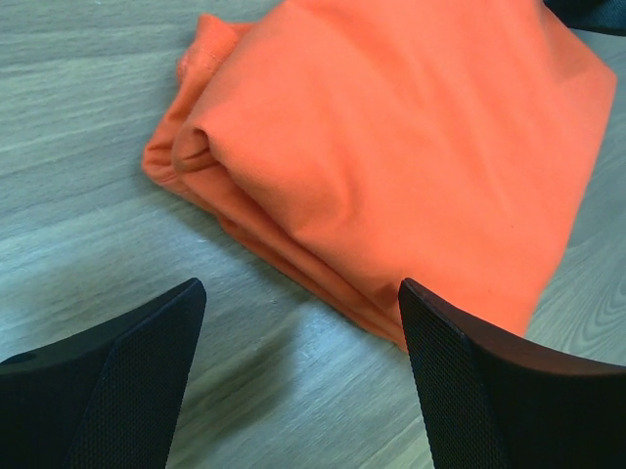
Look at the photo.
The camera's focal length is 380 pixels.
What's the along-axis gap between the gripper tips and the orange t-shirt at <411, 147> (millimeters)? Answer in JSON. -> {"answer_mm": 56}
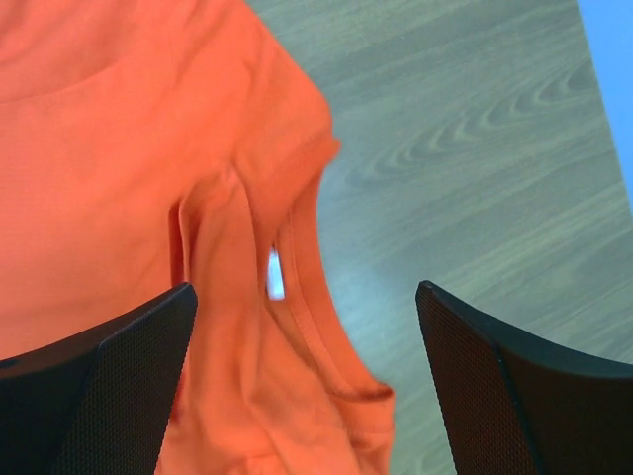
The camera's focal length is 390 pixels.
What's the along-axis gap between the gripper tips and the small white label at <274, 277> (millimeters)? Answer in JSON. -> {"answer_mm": 58}
